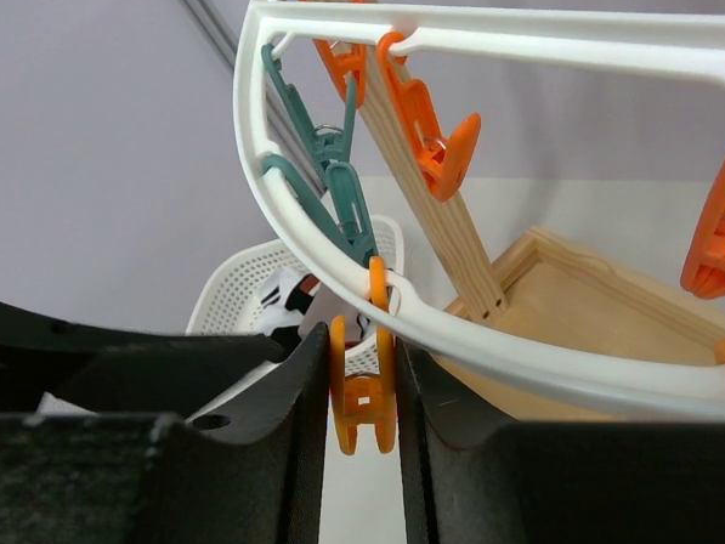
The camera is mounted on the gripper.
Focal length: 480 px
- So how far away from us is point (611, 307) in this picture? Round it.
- 21 inches.
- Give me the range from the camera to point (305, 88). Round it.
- 32 inches.
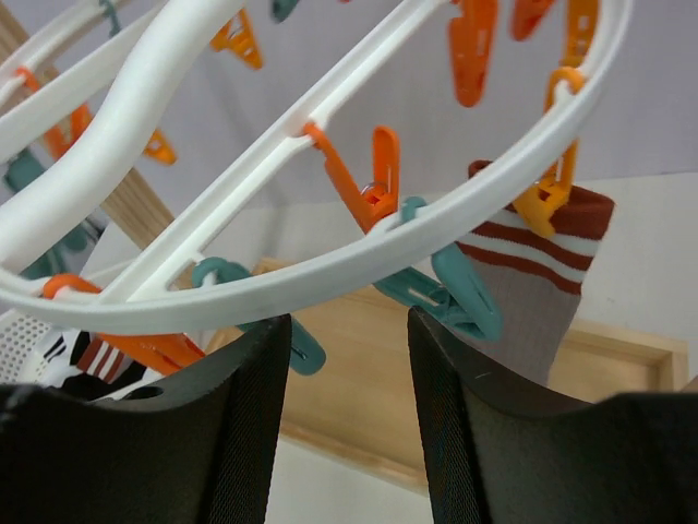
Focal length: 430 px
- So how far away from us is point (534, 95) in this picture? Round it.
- 23 inches.
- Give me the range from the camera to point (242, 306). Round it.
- 5 inches.
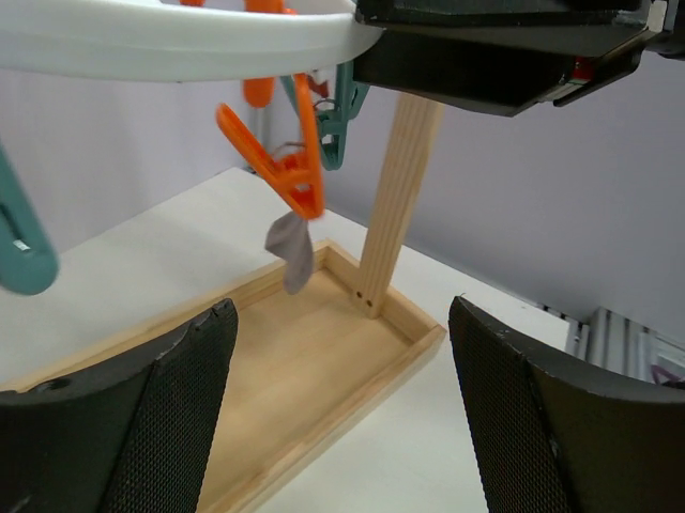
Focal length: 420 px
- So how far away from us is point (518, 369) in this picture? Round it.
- 4 inches.
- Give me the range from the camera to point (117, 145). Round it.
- 24 inches.
